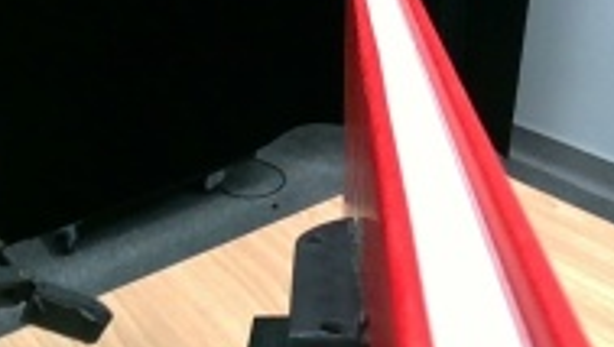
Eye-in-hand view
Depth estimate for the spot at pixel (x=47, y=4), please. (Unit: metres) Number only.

1.301

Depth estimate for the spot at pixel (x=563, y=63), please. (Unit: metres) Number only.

1.740

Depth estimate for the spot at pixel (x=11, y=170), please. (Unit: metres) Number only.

1.392

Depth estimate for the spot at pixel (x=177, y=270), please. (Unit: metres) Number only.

0.509

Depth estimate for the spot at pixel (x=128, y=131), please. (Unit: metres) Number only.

1.521

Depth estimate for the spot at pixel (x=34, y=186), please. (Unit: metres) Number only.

1.434

